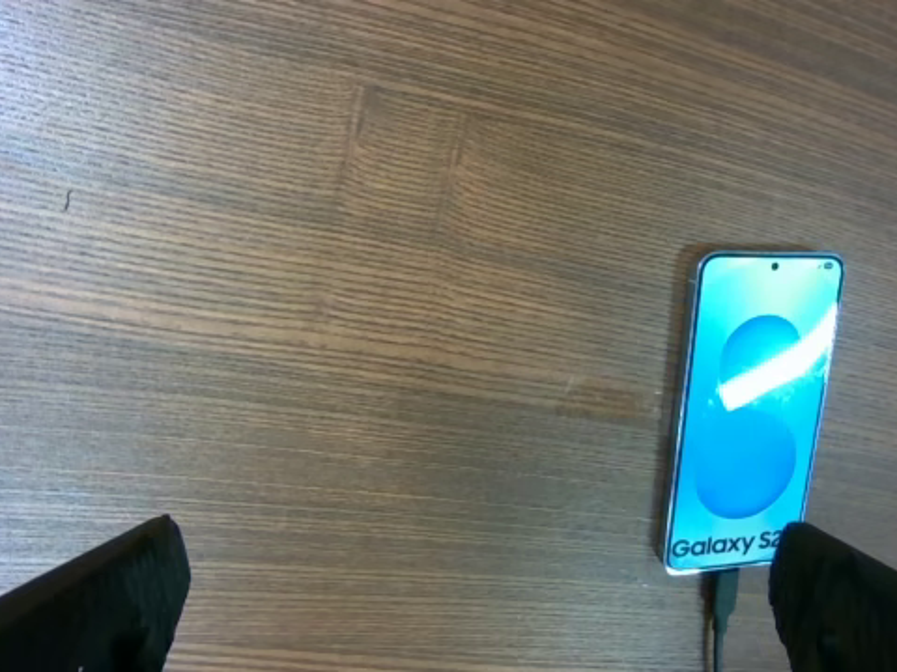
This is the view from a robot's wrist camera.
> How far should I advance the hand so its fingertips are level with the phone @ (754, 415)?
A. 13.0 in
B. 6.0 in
B.
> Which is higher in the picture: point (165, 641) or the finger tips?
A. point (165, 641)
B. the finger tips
B.
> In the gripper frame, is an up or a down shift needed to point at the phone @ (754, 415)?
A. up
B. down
B.
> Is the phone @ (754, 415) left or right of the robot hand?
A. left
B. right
B.
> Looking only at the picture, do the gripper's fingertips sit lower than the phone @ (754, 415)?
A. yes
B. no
A.
